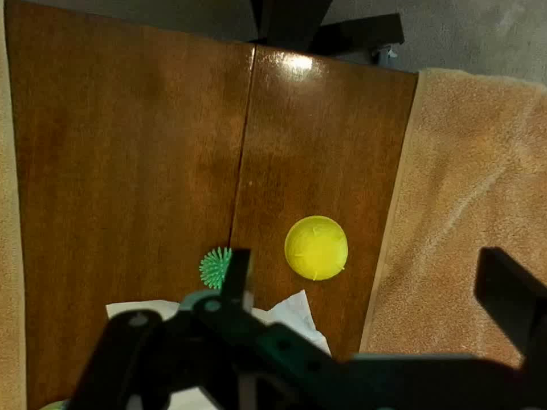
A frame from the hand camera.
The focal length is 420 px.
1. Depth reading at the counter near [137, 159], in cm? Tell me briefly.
Close to 37.5 cm.
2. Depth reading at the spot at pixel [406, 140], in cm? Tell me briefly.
Close to 39.1 cm.
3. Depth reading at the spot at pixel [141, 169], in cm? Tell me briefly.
Close to 37.6 cm.
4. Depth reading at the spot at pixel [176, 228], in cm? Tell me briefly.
Close to 38.4 cm.
